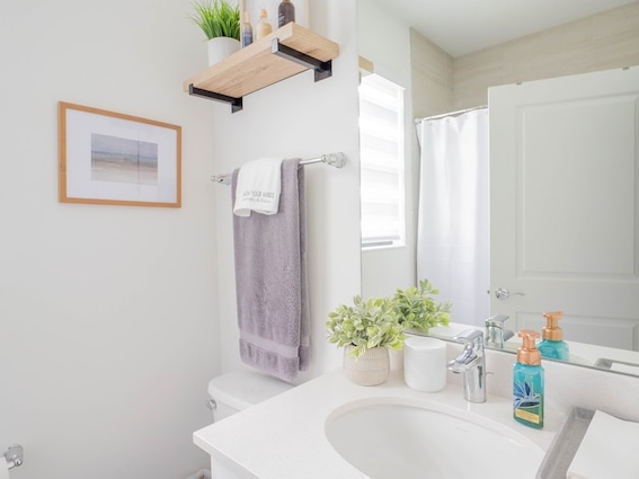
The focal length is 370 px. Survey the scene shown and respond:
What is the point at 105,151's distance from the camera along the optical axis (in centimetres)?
127

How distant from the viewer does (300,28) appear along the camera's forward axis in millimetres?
986

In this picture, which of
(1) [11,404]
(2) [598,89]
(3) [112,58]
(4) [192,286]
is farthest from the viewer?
(4) [192,286]

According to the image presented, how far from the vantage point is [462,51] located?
0.92 metres

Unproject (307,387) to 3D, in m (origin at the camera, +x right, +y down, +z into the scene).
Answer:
(-0.03, 0.37, 0.91)

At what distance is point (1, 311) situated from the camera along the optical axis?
1065 millimetres

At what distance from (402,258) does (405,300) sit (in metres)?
0.12

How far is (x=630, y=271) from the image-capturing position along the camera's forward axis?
2.47 ft

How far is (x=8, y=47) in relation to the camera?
1.08m

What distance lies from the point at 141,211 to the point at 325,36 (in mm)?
898

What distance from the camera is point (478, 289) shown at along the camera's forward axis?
940mm

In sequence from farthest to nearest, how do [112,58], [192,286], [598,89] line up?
[192,286] > [112,58] > [598,89]

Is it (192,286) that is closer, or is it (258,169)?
(258,169)

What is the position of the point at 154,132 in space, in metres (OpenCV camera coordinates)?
(-0.63, -0.41, 1.41)

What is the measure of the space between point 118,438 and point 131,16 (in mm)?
1549

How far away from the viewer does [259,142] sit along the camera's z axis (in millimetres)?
1411

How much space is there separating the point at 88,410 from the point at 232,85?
4.12 ft

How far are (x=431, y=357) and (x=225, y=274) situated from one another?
3.29 feet

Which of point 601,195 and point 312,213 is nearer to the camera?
point 601,195

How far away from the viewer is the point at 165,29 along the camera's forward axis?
145 centimetres

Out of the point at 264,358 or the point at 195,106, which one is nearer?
the point at 264,358

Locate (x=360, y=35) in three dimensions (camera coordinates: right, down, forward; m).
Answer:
(0.12, -0.60, 1.09)

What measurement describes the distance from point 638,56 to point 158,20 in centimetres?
150
